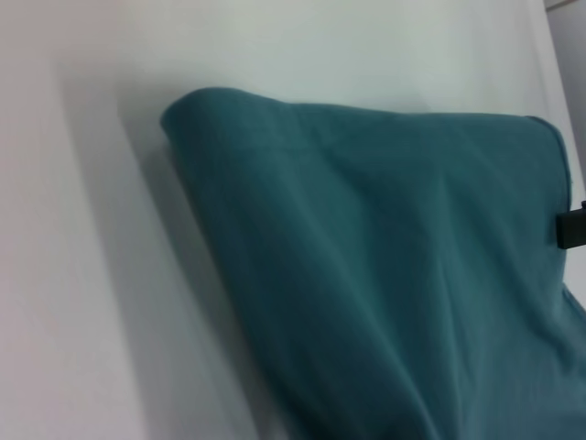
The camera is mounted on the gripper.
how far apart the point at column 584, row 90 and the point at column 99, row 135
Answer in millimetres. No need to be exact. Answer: About 653 millimetres apart.
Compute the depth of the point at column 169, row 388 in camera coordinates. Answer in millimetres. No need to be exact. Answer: Approximately 157 millimetres.
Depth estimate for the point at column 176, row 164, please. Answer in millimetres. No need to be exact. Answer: That's 173 millimetres.
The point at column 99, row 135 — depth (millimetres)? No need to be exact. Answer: The point at column 99, row 135 sits about 153 millimetres away.
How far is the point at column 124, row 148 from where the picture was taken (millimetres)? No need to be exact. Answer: It's about 159 millimetres away.
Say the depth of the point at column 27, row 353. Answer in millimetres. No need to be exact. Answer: The depth is 129 millimetres.
